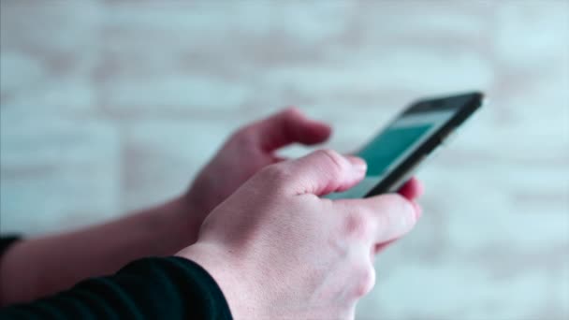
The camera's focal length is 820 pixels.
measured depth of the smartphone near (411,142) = 504 mm.
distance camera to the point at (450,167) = 704 mm.
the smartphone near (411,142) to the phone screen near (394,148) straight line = 14 mm.
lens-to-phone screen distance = 514 mm.
